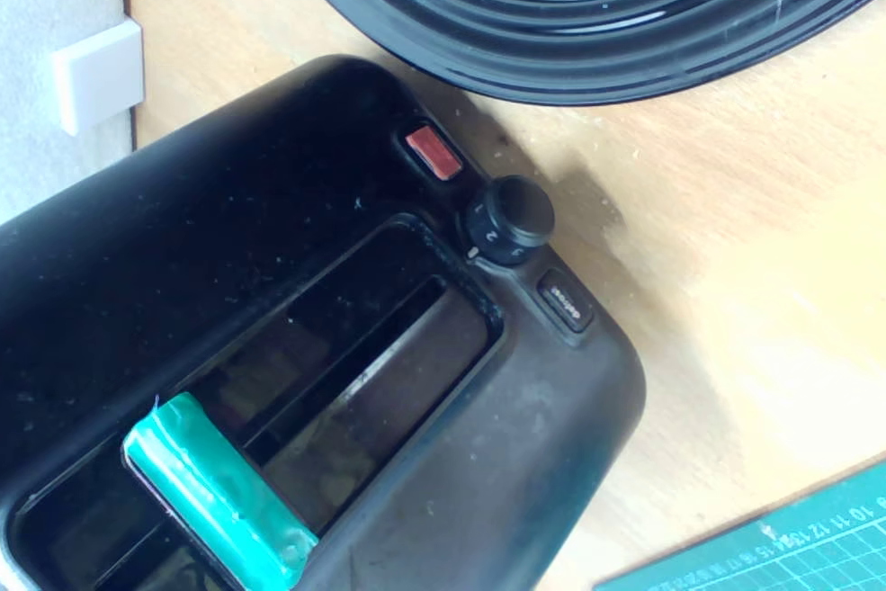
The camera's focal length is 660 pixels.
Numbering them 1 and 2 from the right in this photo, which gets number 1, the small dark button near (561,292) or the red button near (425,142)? the small dark button
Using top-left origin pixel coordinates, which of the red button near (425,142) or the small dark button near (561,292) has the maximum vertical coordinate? the small dark button
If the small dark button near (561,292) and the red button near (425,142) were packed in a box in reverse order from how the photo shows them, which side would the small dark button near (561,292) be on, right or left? left
